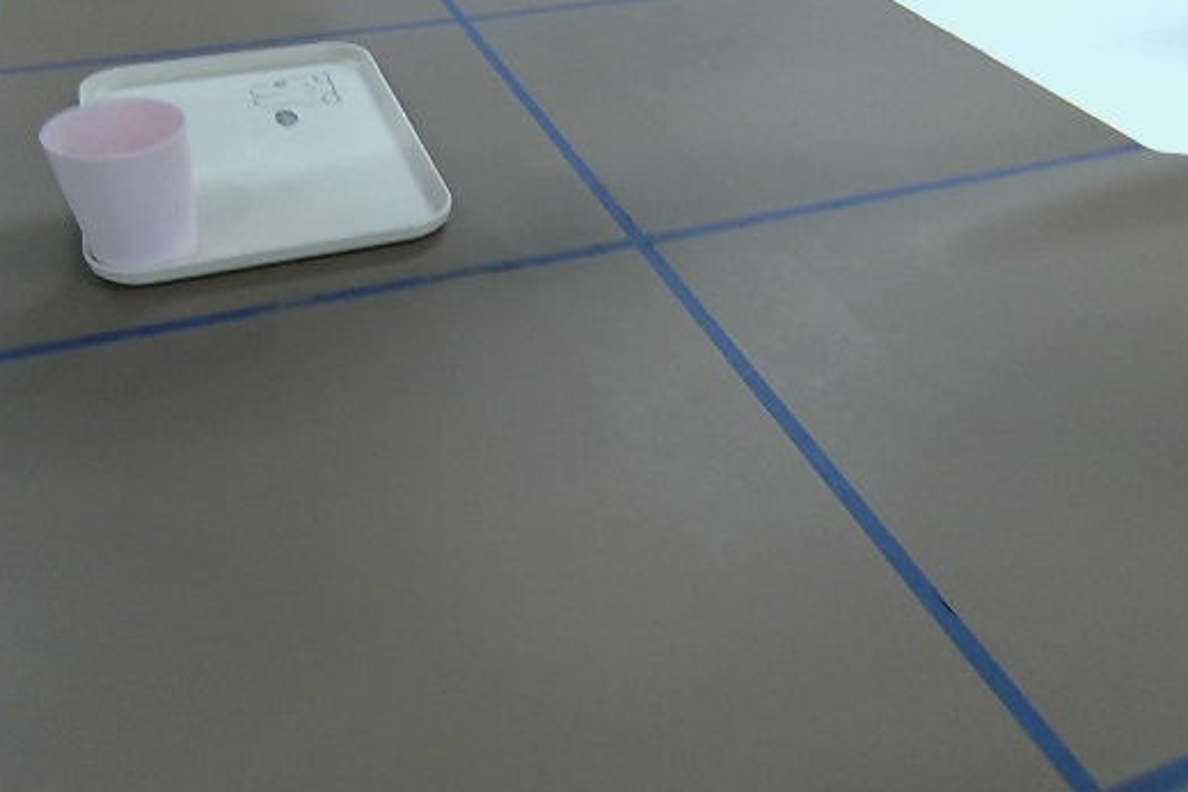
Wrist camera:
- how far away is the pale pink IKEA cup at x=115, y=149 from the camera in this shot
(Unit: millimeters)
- 617 mm
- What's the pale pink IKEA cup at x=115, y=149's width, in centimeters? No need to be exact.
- 7 cm
